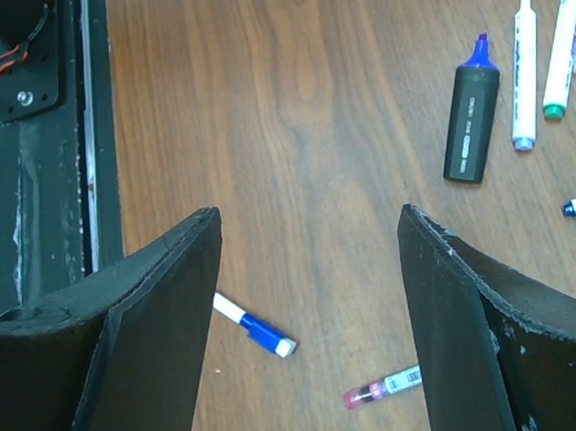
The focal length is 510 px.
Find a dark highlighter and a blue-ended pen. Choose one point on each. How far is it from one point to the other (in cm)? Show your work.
Dark highlighter: at (474, 114), depth: about 31.9 cm
Blue-ended pen: at (255, 328), depth: about 33.6 cm
Difference across the image: about 19.7 cm
Depth difference = 33.6 - 31.9 = 1.7 cm
Distance = sqrt(difference across the image^2 + depth difference^2) = sqrt(19.7^2 + 1.7^2) = 19.8 cm
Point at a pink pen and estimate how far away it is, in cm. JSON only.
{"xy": [385, 388], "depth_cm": 30.4}
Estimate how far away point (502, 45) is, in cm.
33.9
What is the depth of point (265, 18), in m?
0.407
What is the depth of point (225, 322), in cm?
35.6
